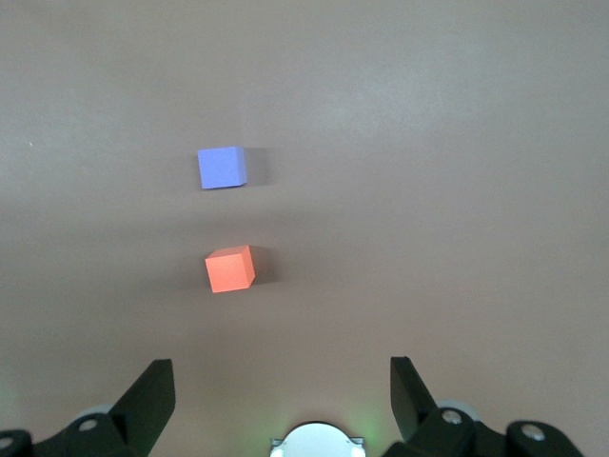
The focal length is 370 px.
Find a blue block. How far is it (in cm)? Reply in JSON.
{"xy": [221, 164], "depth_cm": 56.6}
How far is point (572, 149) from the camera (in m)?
0.595
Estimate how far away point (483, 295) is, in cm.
65.7
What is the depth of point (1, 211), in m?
0.663
